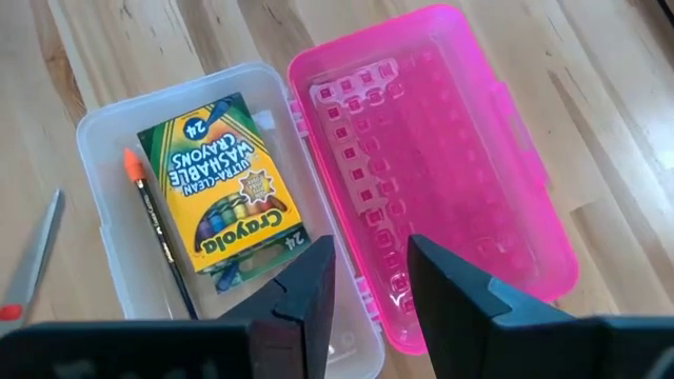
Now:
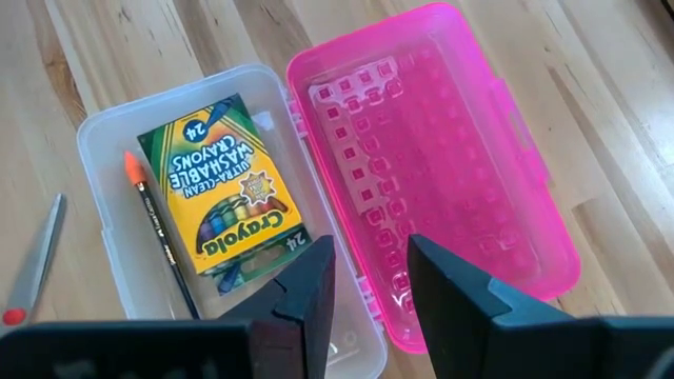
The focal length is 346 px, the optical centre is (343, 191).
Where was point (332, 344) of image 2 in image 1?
[330, 345]
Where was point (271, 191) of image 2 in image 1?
[270, 190]
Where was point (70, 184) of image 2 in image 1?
[68, 180]
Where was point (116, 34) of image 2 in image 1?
[117, 30]
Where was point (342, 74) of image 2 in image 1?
[344, 74]
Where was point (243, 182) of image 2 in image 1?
[243, 181]
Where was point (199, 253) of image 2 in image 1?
[197, 251]
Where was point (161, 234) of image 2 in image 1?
[159, 231]
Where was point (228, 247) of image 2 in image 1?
[226, 246]
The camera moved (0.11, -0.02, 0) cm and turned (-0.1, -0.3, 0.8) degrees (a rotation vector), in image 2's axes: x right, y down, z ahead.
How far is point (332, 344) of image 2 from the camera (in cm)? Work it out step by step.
Match in image 1: (330, 345)
Lens distortion: small
With the camera's turn undone = (330, 345) rotated by (0.1, 0.3, -0.8) degrees = (334, 344)
Parallax in x = 334 − 332 = 2 px, too small to triangulate
Estimated depth ≈ 23.0 cm
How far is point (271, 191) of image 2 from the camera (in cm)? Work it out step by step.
Match in image 1: (270, 190)
Lens distortion: small
With the camera's turn undone = (270, 190) rotated by (0.1, 0.3, -0.8) degrees = (272, 190)
Parallax in x = 272 − 271 = 1 px, too small to triangulate
Estimated depth ≈ 21.8 cm
